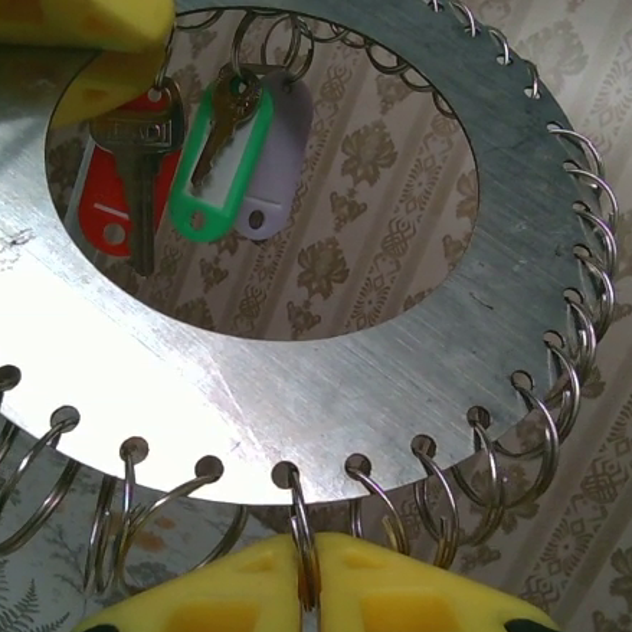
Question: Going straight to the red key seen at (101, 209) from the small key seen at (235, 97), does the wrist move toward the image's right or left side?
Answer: left

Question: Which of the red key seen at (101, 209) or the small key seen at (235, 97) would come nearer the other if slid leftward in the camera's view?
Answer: the small key

